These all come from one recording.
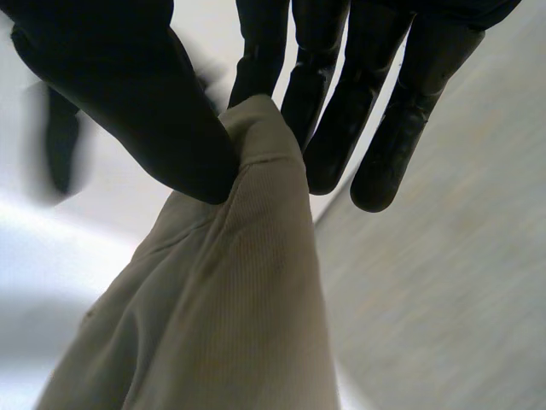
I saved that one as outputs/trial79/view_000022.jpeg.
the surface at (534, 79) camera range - 672 mm
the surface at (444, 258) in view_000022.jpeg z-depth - 657 mm
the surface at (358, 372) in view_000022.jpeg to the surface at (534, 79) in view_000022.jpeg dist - 691 mm
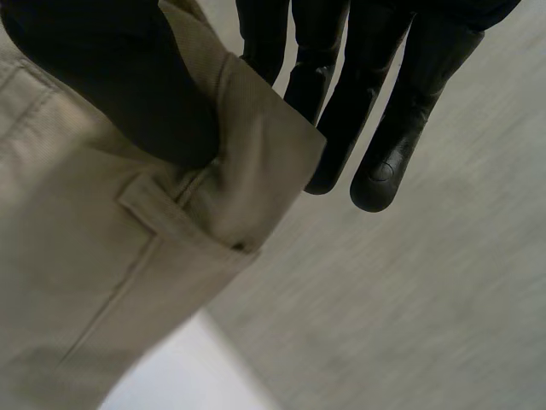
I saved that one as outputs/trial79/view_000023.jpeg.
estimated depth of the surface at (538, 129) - 607 mm
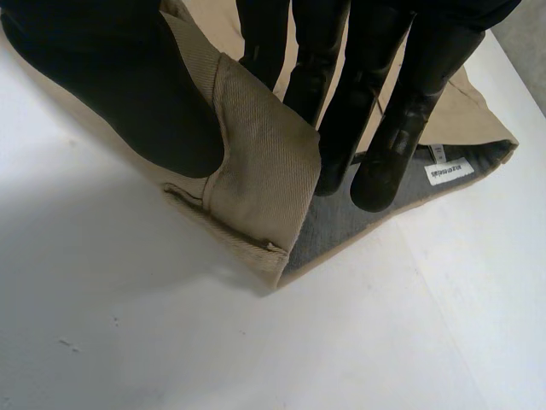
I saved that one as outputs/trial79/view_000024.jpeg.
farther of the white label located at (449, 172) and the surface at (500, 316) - The white label located at (449, 172)
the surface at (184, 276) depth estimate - 141 mm
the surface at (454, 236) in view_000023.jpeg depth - 627 mm
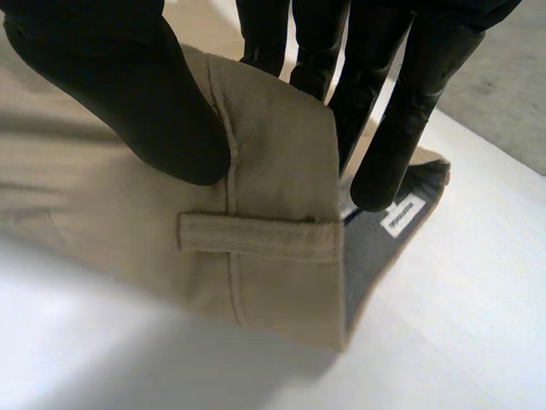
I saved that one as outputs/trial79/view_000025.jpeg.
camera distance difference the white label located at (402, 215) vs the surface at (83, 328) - 158 mm
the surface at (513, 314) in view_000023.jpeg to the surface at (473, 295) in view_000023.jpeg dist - 69 mm
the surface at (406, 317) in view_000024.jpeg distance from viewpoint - 205 mm
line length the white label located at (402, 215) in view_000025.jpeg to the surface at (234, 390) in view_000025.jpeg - 216 mm
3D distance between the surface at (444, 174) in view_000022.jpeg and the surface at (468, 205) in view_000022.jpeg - 91 mm
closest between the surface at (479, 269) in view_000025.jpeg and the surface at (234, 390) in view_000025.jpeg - The surface at (234, 390) in view_000025.jpeg
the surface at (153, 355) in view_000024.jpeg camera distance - 125 mm
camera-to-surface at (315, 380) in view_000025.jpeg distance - 162 mm
